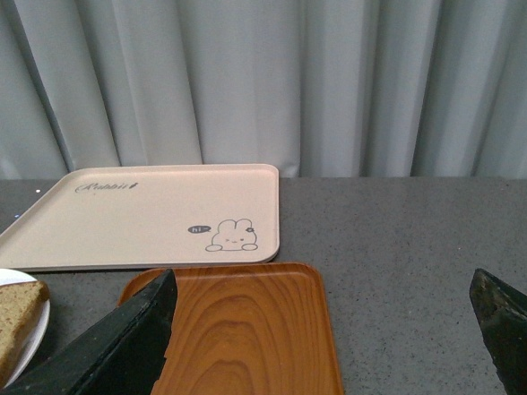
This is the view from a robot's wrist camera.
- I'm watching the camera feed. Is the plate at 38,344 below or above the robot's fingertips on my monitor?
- Below
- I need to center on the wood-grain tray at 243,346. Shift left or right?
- Left
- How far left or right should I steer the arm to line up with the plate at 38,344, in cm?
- 23.7cm to the left
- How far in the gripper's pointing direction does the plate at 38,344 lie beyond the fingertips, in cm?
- 13.7cm
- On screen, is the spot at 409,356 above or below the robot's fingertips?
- Below
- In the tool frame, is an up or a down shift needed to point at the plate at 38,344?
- Down
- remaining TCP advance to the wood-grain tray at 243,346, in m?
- 0.150m
